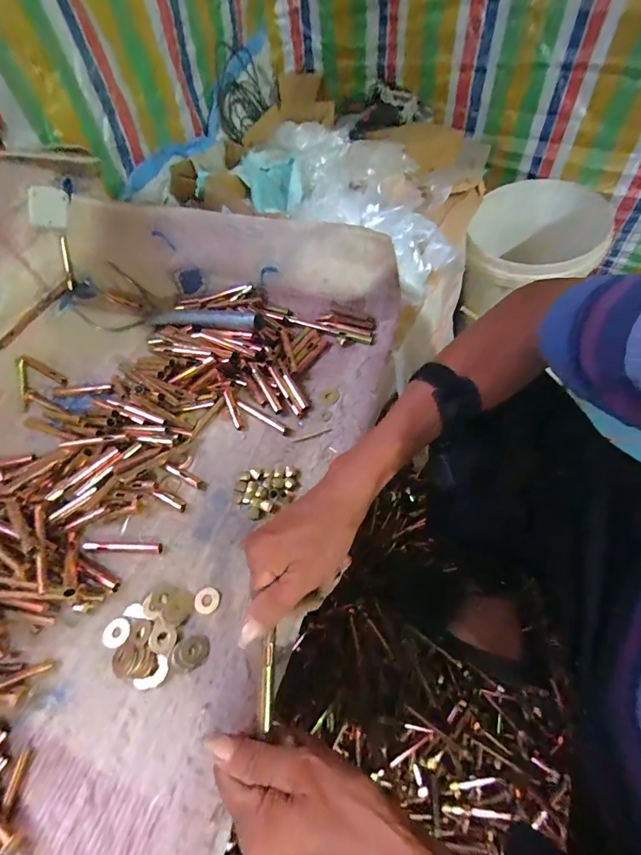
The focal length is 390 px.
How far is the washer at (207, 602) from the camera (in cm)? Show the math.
Endpoints: (207, 586), (207, 615)
True size ~ 2.8 cm
Size in pixels = 615 - 586 = 29 px
Depth = focal length * true size / size in pixels = 390 * 2.8 / 29 = 37.7 cm
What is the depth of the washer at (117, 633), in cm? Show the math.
Endpoints: (126, 618), (106, 647)
True size ~ 3.4 cm
Size in pixels = sqrt((126 - 106)**2 + (647 - 618)**2) = 35 px
Depth = focal length * true size / size in pixels = 390 * 3.4 / 35 = 37.9 cm
